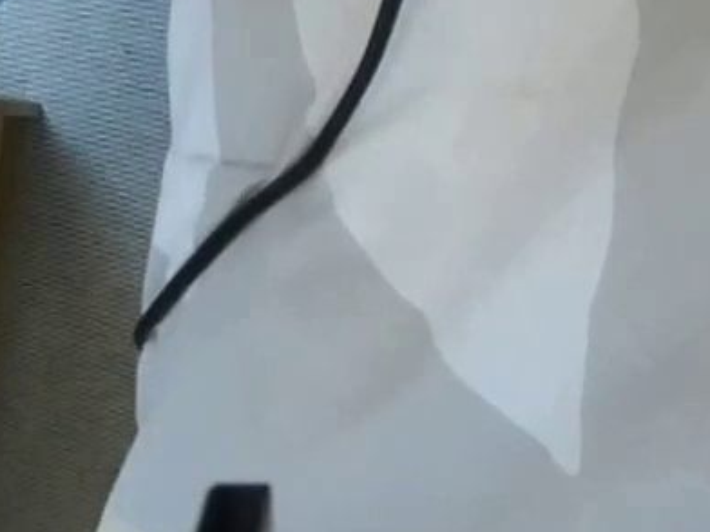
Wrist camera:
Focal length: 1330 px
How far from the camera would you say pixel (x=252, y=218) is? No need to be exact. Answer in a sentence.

Pixel (x=252, y=218) lies at roughly 14 inches from the camera.

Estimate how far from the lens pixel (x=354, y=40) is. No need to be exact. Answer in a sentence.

Pixel (x=354, y=40) sits 14 inches from the camera.

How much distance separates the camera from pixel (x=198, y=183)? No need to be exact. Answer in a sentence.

The image puts pixel (x=198, y=183) at a depth of 15 inches.

